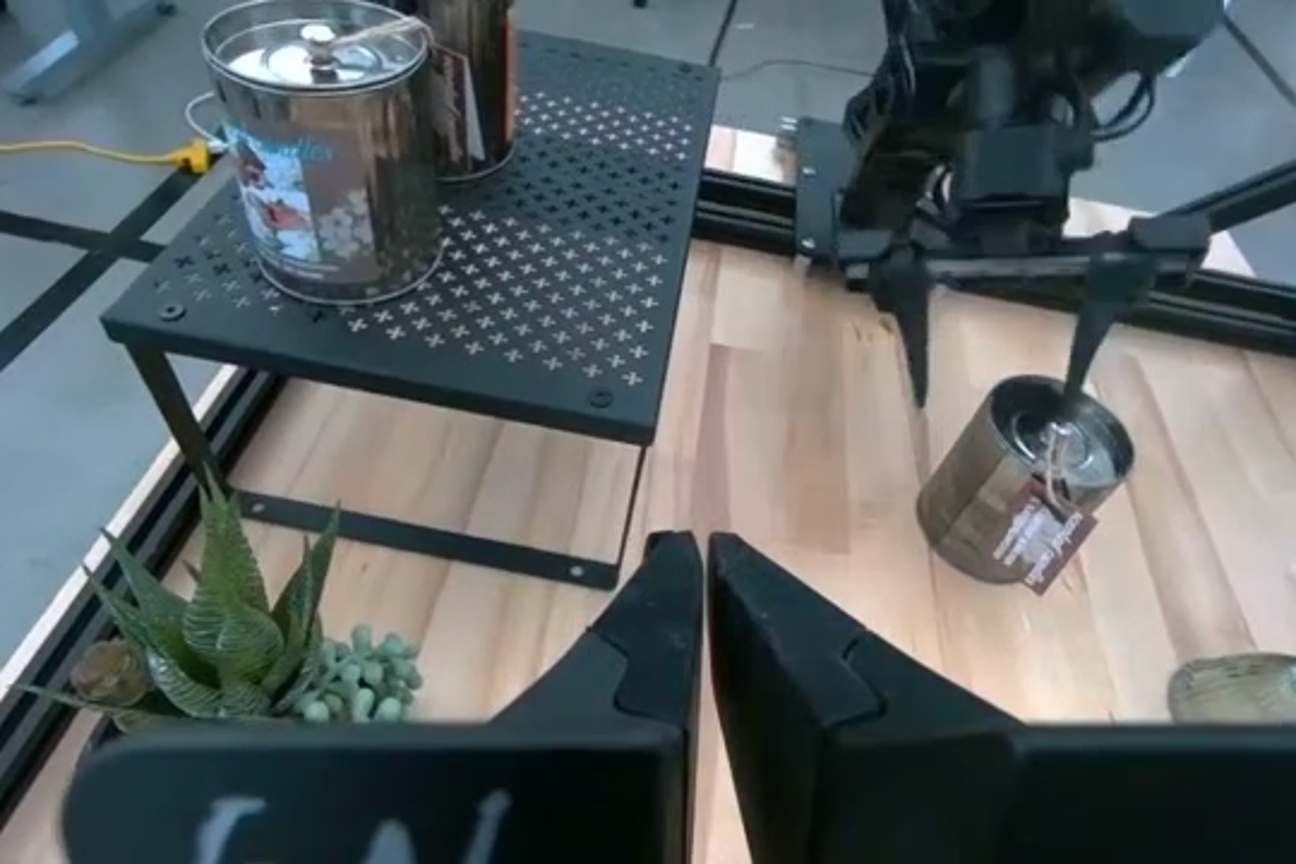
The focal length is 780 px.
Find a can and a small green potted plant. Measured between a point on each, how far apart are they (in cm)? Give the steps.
Can: pixel (318, 61), depth ≈ 26.4 cm
Small green potted plant: pixel (222, 656), depth ≈ 24.8 cm
Offset in the image plane ≈ 20.1 cm
Depth offset = 26.4 − 24.8 = 1.6 cm
Distance = √(offset in the image plane² + depth offset²) = √(20.1² + 1.6²) = 20.2 cm
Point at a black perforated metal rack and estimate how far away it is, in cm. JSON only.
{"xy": [524, 339], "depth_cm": 31.6}
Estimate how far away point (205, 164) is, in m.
2.048
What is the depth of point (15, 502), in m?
1.321
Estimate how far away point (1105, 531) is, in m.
0.471
